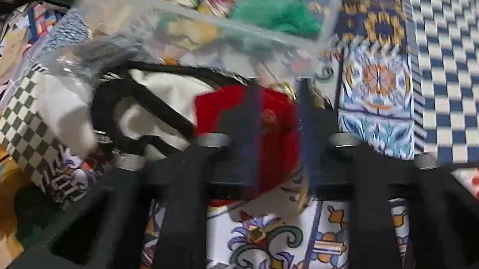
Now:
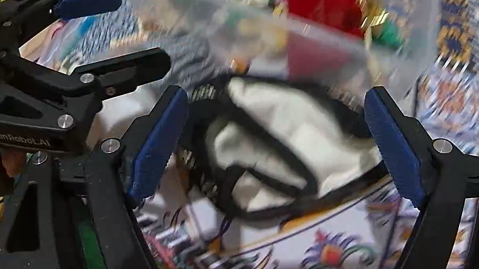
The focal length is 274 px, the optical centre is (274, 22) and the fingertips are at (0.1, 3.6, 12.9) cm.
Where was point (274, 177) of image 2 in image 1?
[177, 149]
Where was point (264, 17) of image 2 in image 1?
[189, 16]
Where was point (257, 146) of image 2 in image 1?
[159, 123]
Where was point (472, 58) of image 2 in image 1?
[404, 40]
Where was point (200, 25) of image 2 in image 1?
[139, 29]
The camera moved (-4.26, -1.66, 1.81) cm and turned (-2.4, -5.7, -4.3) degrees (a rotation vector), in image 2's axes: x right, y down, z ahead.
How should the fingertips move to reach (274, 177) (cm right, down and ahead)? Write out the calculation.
Same point in image 1: (177, 149)
Lens distortion: too large to triangulate
Depth by eye ≈ 13.5 cm
Right of the camera ≈ 0.0 cm
Down from the camera ≈ 8.6 cm
From the fingertips = (right, down, depth) − fingertips = (0.0, 8.6, 13.5) − (0.1, 3.6, 12.9) = (-0.1, 5.0, 0.6) cm
Would closing now pinch that exact spot? no
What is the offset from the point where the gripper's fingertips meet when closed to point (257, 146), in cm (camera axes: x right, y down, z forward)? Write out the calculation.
Same point in image 1: (159, 123)
Lens distortion: too large to triangulate
Depth by eye ≈ 14.1 cm
Right of the camera ≈ -0.9 cm
Down from the camera ≈ 6.9 cm
From the fingertips = (right, down, depth) − fingertips = (-0.9, 6.9, 14.1) − (0.1, 3.6, 12.9) = (-1.0, 3.3, 1.2) cm
Would closing now pinch that exact spot? no
